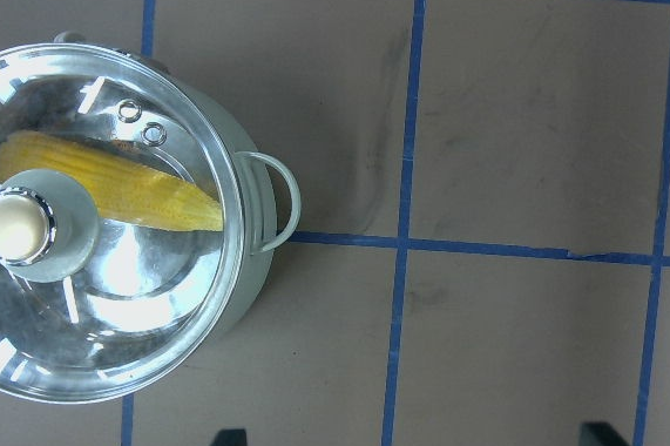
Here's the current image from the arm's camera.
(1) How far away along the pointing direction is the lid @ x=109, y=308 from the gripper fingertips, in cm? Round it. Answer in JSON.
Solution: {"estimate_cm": 27}
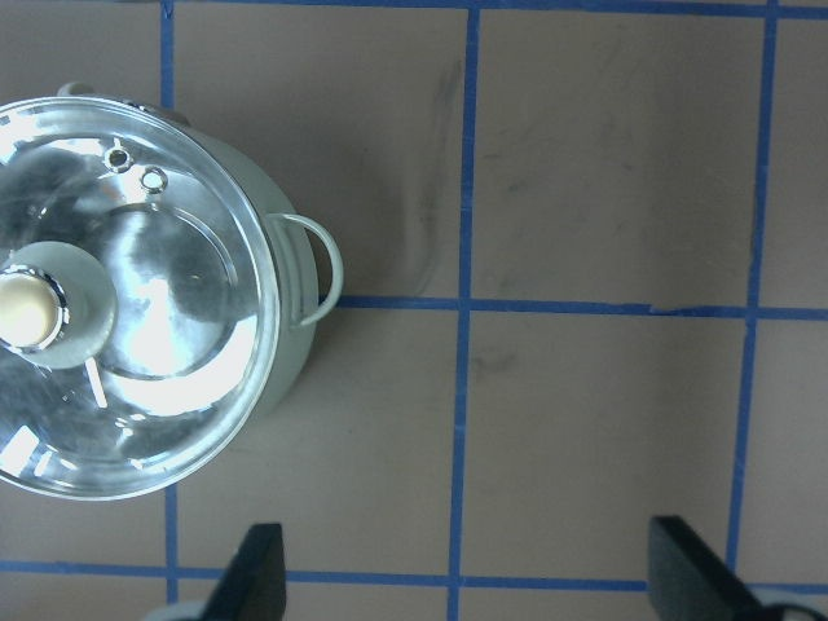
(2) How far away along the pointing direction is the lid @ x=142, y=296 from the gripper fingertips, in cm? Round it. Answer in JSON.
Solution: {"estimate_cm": 26}
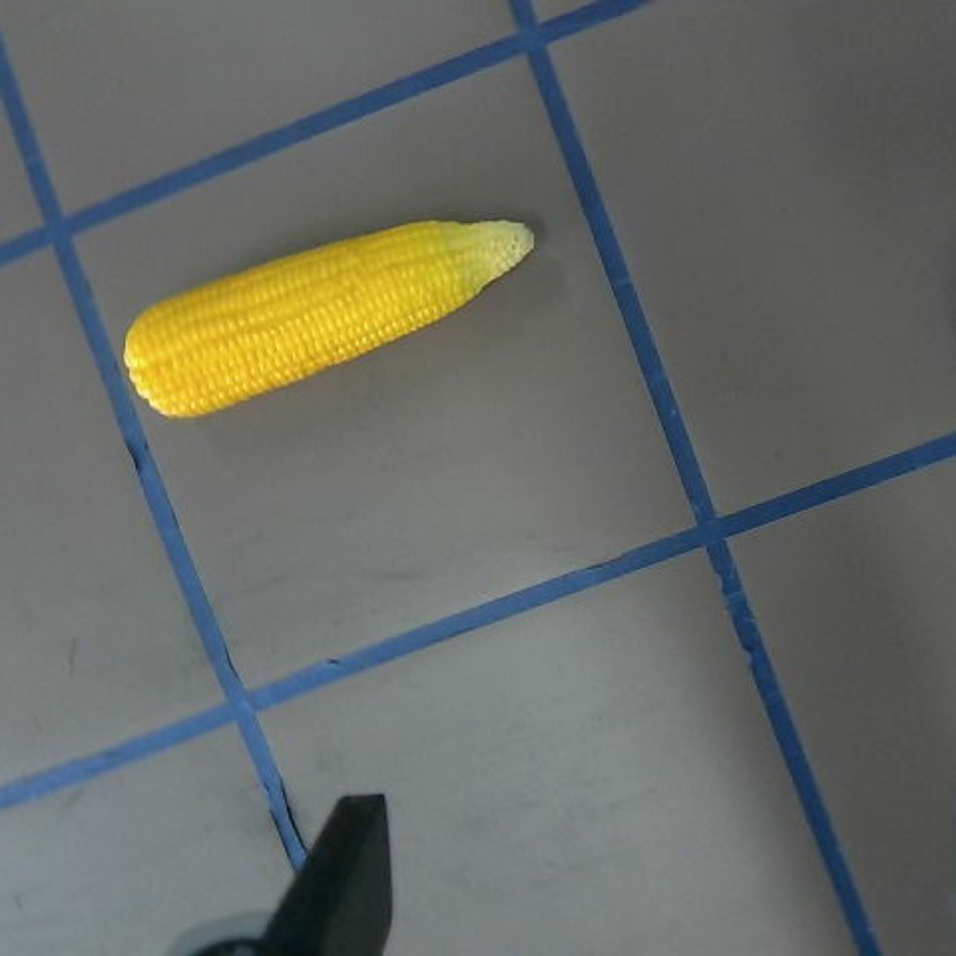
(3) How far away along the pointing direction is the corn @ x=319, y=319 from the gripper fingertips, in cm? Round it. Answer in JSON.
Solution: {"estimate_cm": 24}
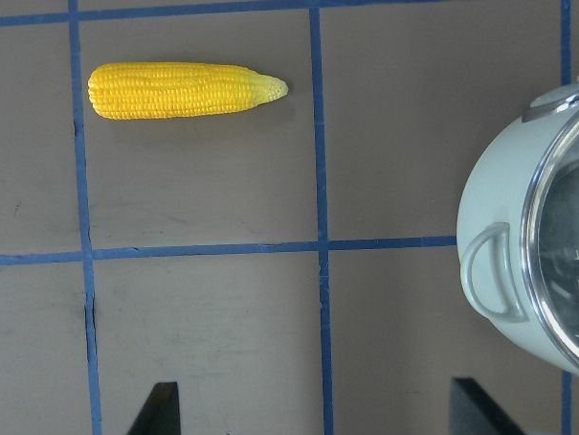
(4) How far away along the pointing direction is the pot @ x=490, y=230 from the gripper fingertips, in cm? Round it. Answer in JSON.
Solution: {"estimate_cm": 17}
